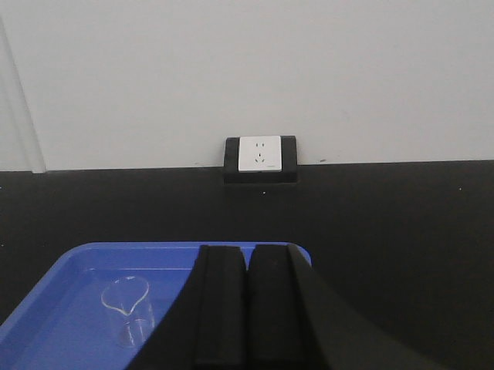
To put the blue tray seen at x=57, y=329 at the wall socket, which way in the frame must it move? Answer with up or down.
Up

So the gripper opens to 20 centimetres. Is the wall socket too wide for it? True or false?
False

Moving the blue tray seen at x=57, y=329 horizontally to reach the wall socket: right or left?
Right

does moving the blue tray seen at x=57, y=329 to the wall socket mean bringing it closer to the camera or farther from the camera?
Farther

